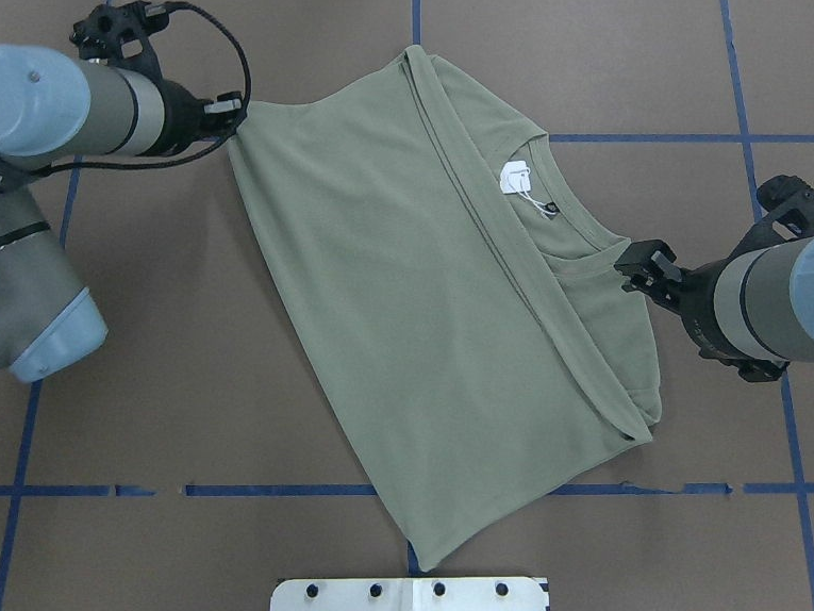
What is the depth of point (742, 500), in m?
0.758
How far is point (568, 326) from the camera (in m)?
0.812
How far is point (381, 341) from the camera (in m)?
0.795
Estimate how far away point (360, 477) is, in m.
0.762
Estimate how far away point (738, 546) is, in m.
0.740
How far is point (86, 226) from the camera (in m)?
0.855
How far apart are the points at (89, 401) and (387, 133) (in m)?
0.441
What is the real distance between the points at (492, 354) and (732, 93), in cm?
45.4
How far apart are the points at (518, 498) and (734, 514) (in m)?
0.221
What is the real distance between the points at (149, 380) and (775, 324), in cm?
62.5
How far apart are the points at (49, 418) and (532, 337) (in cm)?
51.7
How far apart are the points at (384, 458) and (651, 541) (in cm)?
27.8
